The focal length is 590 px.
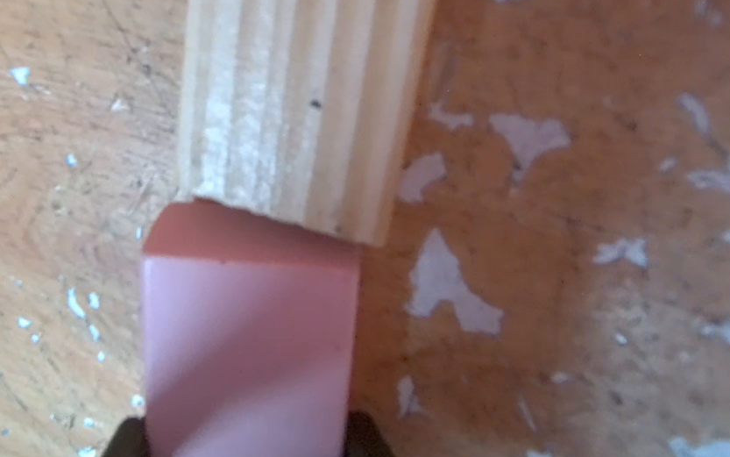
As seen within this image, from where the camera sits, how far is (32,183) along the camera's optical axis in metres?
0.098

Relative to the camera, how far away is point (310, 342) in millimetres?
83

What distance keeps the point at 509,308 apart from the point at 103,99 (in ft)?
0.228

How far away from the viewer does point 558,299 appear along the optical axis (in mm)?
94

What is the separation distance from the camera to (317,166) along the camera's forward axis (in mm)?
74

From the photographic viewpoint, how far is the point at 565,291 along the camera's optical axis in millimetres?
93

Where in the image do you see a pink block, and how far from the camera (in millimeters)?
(251, 325), 81 millimeters

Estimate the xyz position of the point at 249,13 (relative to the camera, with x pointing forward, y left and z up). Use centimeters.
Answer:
(6.8, 1.4, 2.4)

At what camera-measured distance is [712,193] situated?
3.39 inches

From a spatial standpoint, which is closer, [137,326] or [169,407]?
[169,407]

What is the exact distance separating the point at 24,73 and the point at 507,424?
9.4 cm

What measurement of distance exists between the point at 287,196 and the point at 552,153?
37mm

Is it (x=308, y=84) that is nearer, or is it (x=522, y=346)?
(x=308, y=84)

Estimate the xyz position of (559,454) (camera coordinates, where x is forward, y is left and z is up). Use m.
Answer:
(0.105, -0.028, -0.031)

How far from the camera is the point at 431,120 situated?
85 mm

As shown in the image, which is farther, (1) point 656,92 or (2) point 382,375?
(2) point 382,375

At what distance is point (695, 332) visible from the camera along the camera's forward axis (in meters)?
0.094
